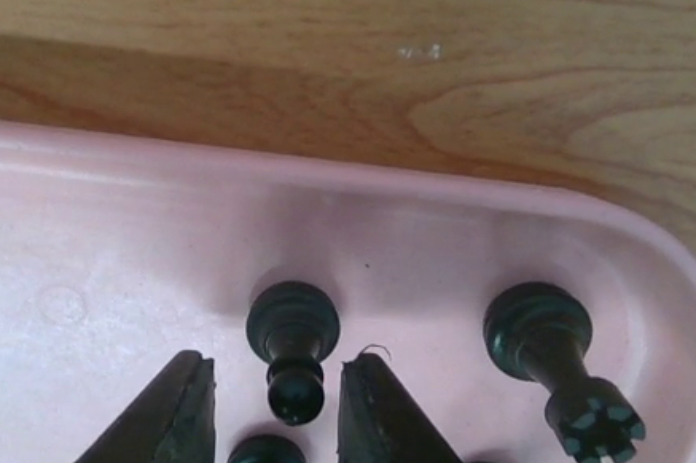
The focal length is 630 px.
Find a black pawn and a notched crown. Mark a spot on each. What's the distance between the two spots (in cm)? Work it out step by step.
Black pawn: at (292, 344), depth ≈ 9.7 cm
Notched crown: at (596, 420), depth ≈ 8.4 cm
Difference across the image ≈ 4.2 cm
Depth difference = 9.7 - 8.4 = 1.3 cm
Distance = sqrt(difference across the image^2 + depth difference^2) = sqrt(4.2^2 + 1.3^2) = 4.4 cm
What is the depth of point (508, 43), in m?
0.095
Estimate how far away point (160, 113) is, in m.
0.099
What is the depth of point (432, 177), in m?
0.093
